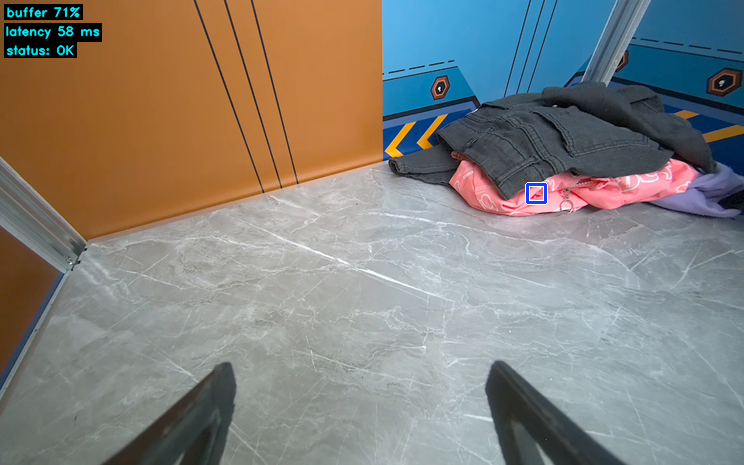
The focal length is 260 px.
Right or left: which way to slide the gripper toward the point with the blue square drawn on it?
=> Right
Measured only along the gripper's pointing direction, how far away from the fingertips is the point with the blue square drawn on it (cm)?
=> About 28.9 cm
